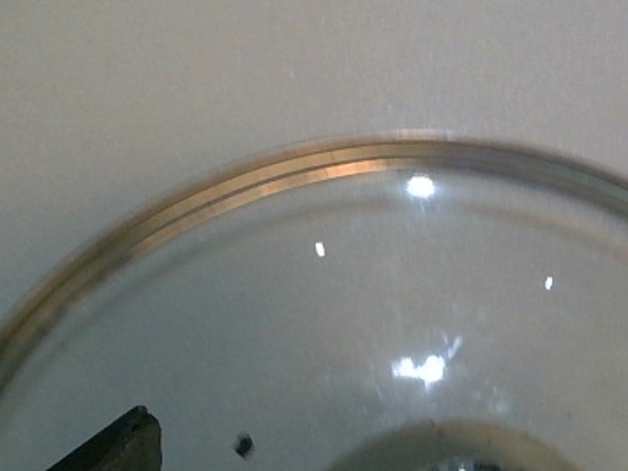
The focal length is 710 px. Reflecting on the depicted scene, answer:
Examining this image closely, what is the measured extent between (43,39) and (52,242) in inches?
3.68

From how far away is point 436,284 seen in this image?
21.1 centimetres

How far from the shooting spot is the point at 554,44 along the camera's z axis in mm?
273

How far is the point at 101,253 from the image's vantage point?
0.729ft

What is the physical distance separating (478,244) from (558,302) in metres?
0.030

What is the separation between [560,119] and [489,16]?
59mm

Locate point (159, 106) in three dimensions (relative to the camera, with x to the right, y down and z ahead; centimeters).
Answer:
(-5.4, -4.5, 26.0)

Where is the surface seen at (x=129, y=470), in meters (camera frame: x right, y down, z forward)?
(-0.024, 0.031, 0.092)

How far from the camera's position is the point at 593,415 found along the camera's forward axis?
185mm

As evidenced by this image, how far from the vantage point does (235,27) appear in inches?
11.10

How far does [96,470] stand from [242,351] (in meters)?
0.115

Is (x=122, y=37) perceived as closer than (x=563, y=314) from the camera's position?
No

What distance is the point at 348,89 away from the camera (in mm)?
262

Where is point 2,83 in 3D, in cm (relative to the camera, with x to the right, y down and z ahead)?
(-11.1, -5.4, 26.9)

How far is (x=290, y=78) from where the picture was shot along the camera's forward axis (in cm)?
26.6

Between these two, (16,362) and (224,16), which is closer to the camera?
(16,362)

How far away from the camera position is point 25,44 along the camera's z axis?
0.917ft

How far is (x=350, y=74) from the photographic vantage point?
0.872ft

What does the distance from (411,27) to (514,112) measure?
0.057 metres

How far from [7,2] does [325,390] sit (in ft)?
0.675

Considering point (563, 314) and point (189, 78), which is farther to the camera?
point (189, 78)
